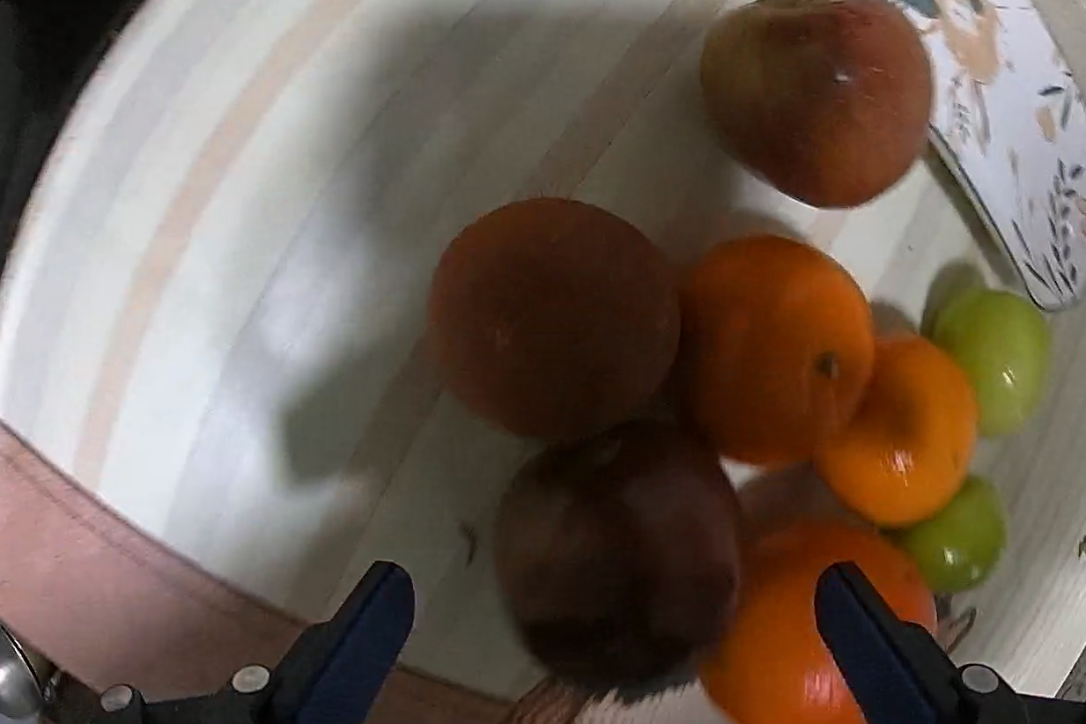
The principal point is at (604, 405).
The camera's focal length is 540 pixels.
What translation vector, in metres, points from the camera to the red apple? Axes: x right, y down, z forward.
Answer: (0.045, -0.068, 0.094)
